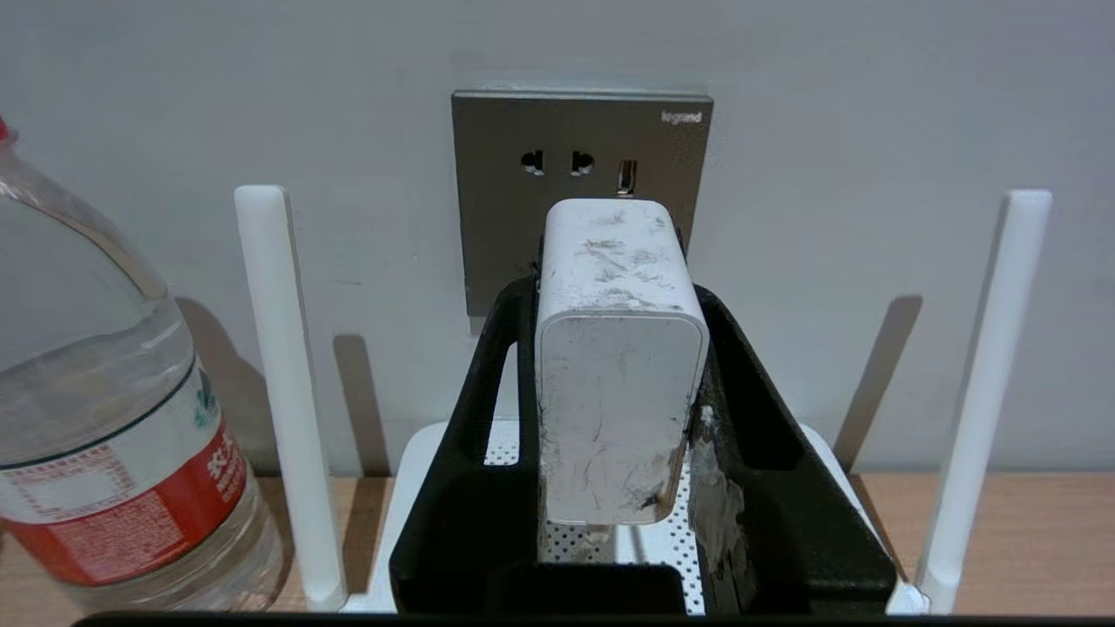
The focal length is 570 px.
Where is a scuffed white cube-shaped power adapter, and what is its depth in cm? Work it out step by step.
Position in the image: (621, 365)
Endpoints: (535, 362), (706, 362)
Size in the image = 706 - 535 = 171 px
Real size ≈ 3.0 cm
Distance from the camera = focal length · real size / size in the image = 570 · 3.0 / 171 = 10.0 cm
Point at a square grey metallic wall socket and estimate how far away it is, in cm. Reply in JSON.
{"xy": [578, 148], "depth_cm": 18.9}
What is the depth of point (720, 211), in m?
0.213
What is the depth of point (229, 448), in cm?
19.6
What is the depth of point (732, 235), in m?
0.220
